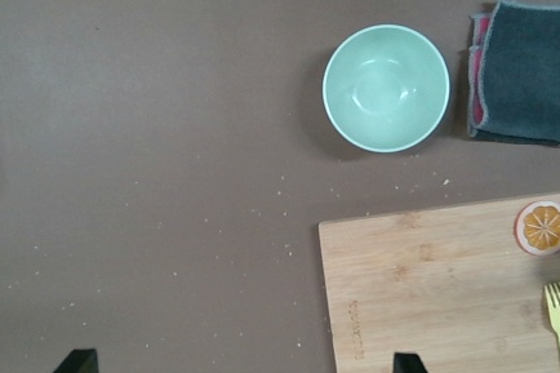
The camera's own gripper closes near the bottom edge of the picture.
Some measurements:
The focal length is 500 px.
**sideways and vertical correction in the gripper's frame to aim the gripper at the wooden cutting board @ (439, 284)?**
18.1 centimeters to the right, 9.1 centimeters down.

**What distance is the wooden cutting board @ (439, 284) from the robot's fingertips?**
41.2 centimeters.

